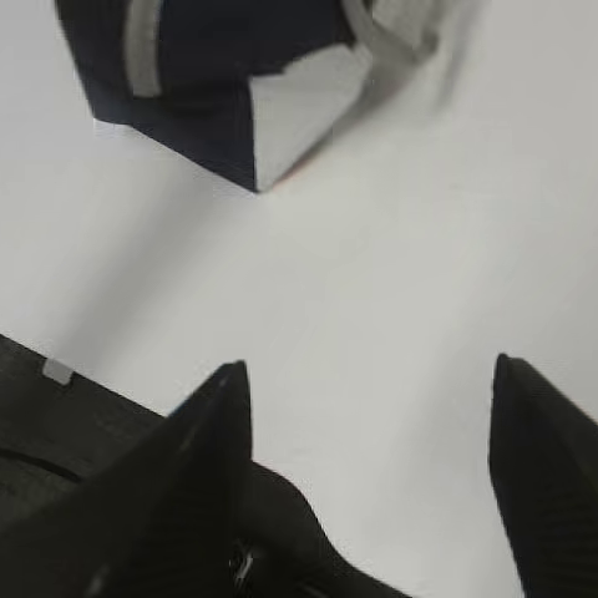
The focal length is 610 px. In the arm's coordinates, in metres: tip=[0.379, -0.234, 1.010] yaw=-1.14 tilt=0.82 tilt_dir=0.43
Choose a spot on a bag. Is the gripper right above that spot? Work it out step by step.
Bag: pixel (187, 64)
Where the gripper would land: (360, 484)
Offset right in the image ≈ -0.090 m
Offset up in the image ≈ 0.204 m
Image right, in the arm's axes = (cos(yaw), sin(yaw)) = (cos(-1.14), sin(-1.14)) = (0.418, -0.909)
Image up, in the arm's axes = (-sin(yaw), cos(yaw)) = (0.909, 0.418)
Move = offset right × image right + offset up × image up = -0.090 × (0.418, -0.909) + 0.204 × (0.909, 0.418) = (0.148, 0.167) m
Goal = tip + move = (0.379, -0.234) + (0.148, 0.167) = (0.527, -0.067) m
Length of the move = √(0.148² + 0.167²) = 0.223 m
Lined up (within 0.02 m)? 0.223 ≥ 0.02, so no
